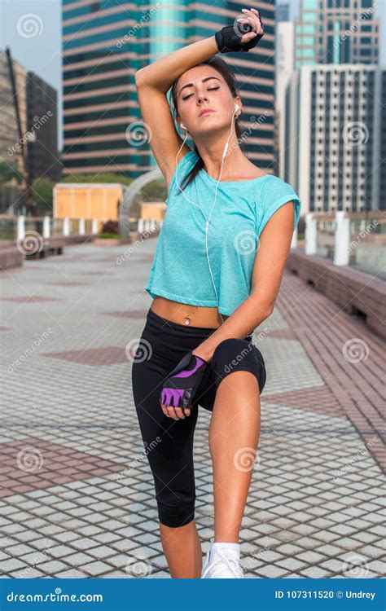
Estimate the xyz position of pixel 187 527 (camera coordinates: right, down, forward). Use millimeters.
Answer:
(-17, 696, 2586)

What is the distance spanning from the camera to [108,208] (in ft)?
206

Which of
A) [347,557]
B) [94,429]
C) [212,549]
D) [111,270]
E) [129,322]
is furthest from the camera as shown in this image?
[111,270]

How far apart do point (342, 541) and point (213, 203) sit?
6.68 feet

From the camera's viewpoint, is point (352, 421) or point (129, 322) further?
point (129, 322)

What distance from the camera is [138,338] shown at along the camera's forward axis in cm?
1002

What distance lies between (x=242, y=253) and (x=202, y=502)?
7.63 ft

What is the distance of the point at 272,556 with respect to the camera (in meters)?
3.49

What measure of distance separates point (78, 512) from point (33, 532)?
0.33 metres

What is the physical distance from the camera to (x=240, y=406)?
1944 mm

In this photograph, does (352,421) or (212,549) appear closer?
(212,549)

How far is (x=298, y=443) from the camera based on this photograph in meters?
5.37

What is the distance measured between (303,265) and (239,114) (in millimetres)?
17915

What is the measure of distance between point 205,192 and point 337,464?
2.96m

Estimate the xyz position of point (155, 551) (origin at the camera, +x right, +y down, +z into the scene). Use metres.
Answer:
(-0.16, 1.06, 3.55)

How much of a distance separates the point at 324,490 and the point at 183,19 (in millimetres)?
60513

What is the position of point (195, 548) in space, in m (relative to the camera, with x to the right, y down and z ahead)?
(0.01, 0.77, 2.60)

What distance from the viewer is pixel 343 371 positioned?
789cm

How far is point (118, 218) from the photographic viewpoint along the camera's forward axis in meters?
51.3

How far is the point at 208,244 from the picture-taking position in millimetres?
2240

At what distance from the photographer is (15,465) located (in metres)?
4.82

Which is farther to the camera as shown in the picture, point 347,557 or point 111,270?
point 111,270

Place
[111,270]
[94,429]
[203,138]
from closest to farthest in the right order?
[203,138] → [94,429] → [111,270]
